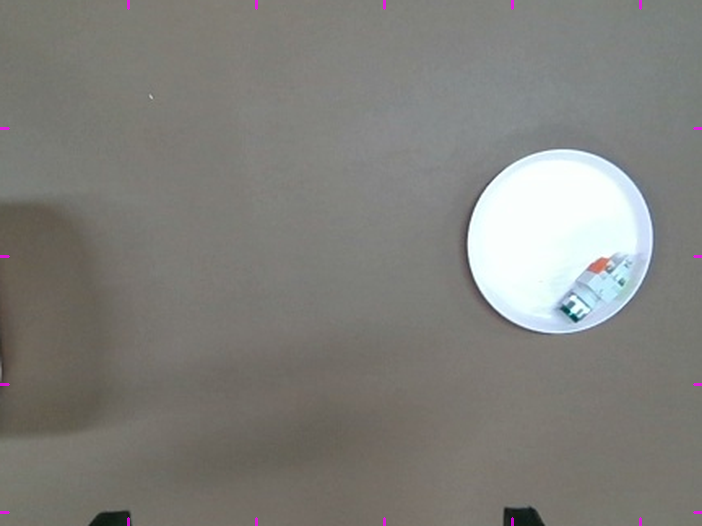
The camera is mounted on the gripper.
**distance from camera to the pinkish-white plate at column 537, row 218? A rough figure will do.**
about 64cm

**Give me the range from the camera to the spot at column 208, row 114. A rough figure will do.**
about 66cm

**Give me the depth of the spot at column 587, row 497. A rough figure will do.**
about 66cm

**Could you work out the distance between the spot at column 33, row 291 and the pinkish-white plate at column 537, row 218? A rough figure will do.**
about 54cm

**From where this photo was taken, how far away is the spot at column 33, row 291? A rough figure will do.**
about 68cm

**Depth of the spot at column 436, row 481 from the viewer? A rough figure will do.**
about 67cm

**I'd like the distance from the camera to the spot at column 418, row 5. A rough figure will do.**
about 64cm

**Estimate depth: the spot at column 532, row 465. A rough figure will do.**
about 66cm

